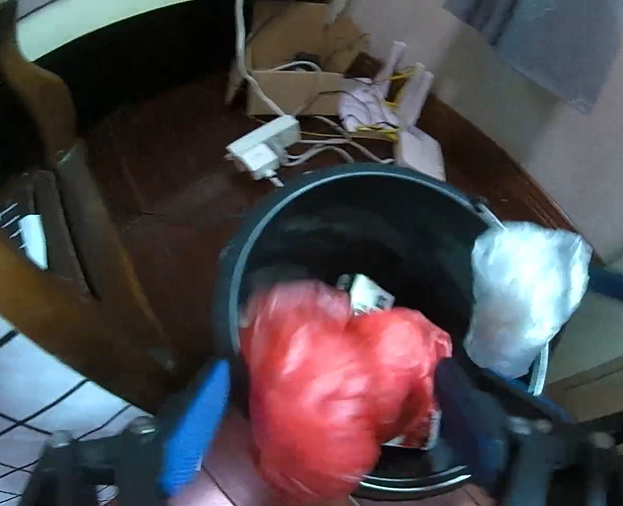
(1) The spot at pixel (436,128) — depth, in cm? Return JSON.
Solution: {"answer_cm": 70.8}
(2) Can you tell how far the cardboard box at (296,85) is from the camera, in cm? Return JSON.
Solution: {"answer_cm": 58.7}
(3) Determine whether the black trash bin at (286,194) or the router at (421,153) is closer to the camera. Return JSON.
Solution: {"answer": "black trash bin"}
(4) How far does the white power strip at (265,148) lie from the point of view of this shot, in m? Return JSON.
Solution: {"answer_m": 0.517}
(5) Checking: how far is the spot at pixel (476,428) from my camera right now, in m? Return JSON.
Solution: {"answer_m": 0.072}
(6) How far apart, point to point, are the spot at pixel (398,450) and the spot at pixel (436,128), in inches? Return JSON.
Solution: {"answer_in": 28.7}
